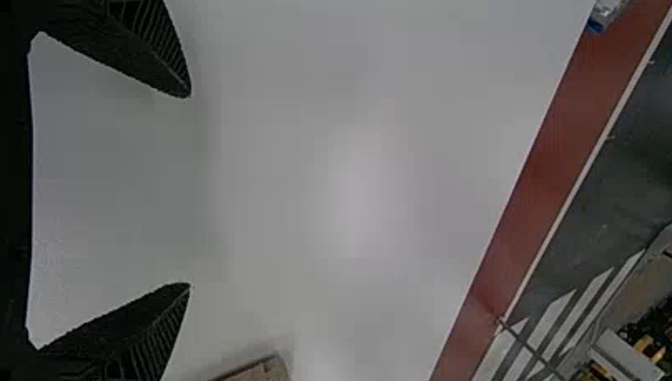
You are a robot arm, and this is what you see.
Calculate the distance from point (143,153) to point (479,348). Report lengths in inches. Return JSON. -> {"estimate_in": 153.9}
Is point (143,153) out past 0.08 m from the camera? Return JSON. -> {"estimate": true}
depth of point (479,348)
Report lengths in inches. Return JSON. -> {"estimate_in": 136.3}
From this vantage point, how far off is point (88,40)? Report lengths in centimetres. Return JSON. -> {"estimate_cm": 12.4}
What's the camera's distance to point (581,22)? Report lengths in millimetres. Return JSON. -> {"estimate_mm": 333}
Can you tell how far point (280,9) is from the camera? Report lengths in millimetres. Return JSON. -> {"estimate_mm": 194}
